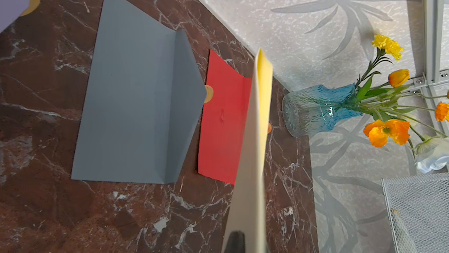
Looking at this picture, how long is the paper at [145, 87]?
21.8 cm.

Give me the range from the camera to the paper at [145, 87].
32.9 cm.

